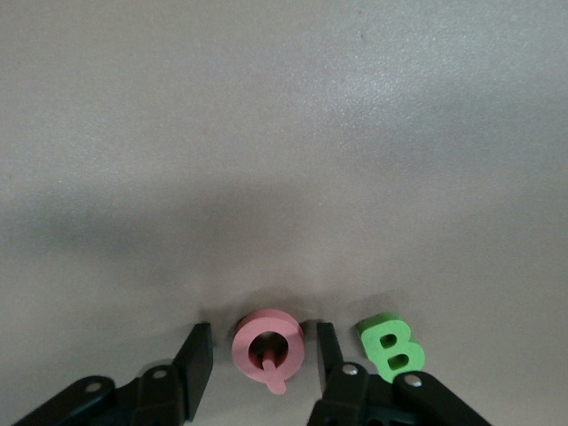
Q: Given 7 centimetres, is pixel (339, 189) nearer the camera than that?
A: no
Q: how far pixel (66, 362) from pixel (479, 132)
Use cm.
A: ~21.1 centimetres
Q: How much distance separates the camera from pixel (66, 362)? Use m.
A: I'd estimate 0.157 metres.
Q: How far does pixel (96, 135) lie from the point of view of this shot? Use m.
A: I'd estimate 0.139 metres.
